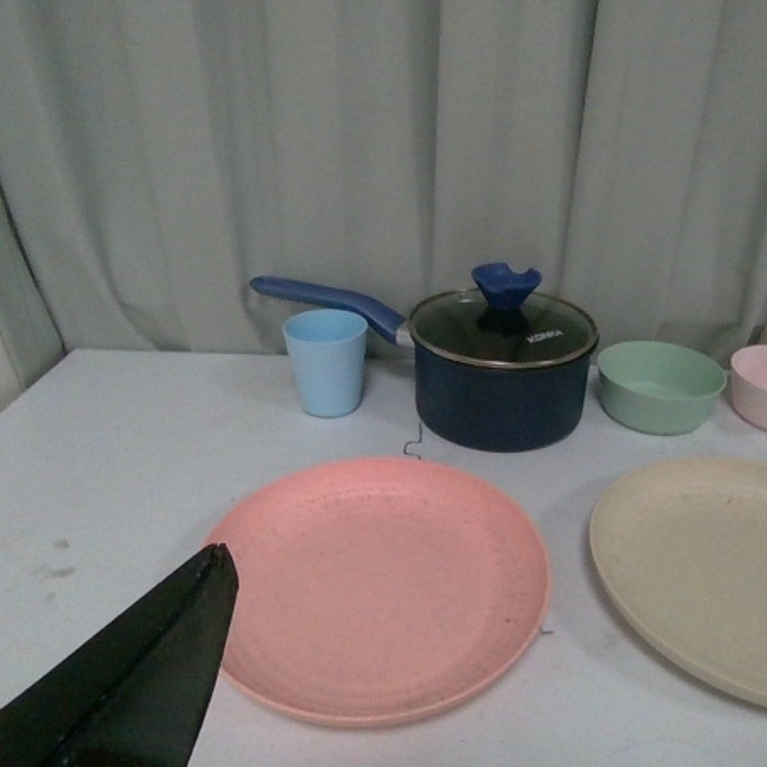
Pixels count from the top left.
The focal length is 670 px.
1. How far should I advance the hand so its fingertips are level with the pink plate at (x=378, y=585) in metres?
roughly 0.249 metres
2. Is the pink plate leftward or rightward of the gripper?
left
